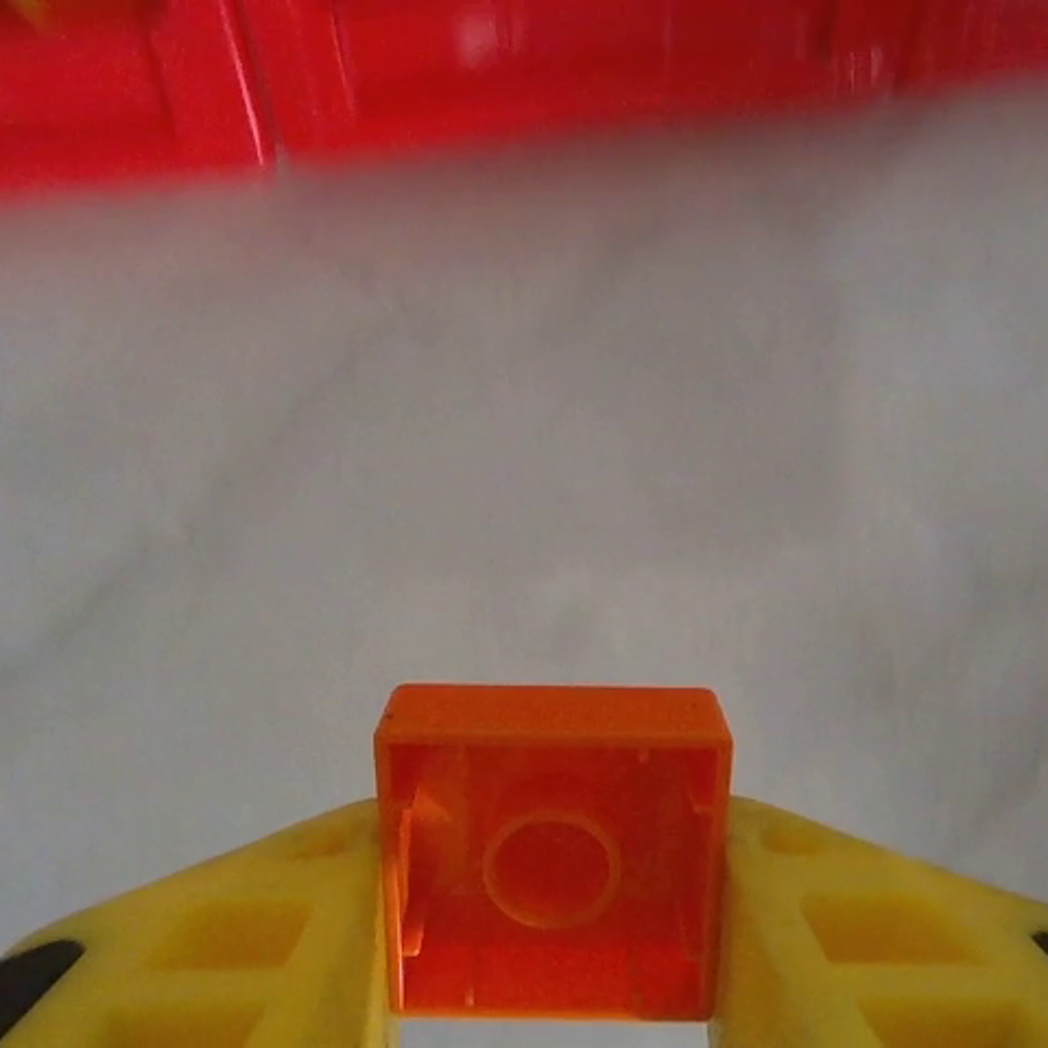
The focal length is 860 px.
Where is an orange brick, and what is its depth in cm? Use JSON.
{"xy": [553, 765], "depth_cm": 8.5}
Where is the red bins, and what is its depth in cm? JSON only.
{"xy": [55, 110], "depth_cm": 14.9}
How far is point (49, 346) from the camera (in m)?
0.184
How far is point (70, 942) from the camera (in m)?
0.063
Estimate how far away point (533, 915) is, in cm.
8.4
